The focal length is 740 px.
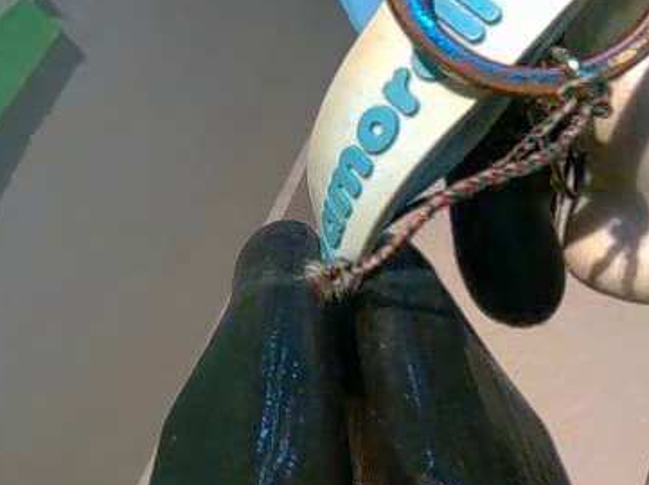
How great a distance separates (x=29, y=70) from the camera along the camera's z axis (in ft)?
2.307

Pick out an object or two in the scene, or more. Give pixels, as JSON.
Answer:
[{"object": "thin braided cord", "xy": [461, 184]}]

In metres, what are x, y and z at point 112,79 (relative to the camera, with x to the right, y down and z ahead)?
(-0.239, -0.183, 0.799)

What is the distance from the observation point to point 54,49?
72.9 centimetres

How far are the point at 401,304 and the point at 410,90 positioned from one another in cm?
2.5

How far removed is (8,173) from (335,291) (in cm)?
71.5

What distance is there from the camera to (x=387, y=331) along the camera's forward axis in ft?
0.231

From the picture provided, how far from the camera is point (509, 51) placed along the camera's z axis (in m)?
0.079

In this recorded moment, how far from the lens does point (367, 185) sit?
0.082 meters

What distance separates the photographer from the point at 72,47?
2.456ft

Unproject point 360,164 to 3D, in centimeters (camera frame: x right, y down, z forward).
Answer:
(0.4, -0.9, 8.4)

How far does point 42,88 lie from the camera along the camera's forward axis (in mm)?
726

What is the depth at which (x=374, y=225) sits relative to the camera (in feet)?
0.256
